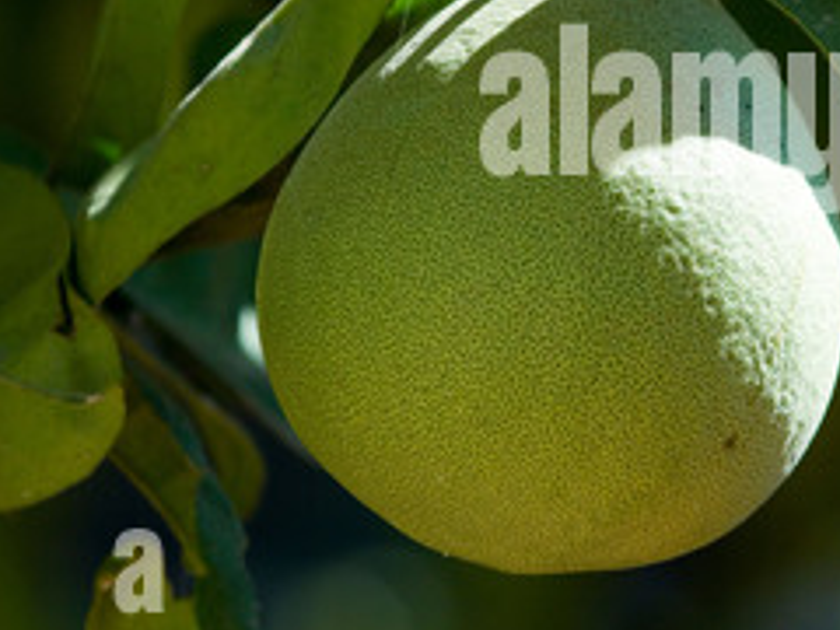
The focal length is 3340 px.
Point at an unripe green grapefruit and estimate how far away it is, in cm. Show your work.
Location: (554, 292)
Edge pixels: (365, 75), (743, 516)
Apparent size = √((743 - 365)² + (516 - 75)²) = 581 px
True size ≈ 9.9 cm
Depth = focal length · true size / apparent size = 3340 · 9.9 / 581 = 56.9 cm
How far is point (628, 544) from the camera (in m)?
0.577
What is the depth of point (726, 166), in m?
0.576
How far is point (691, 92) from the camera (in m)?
0.585
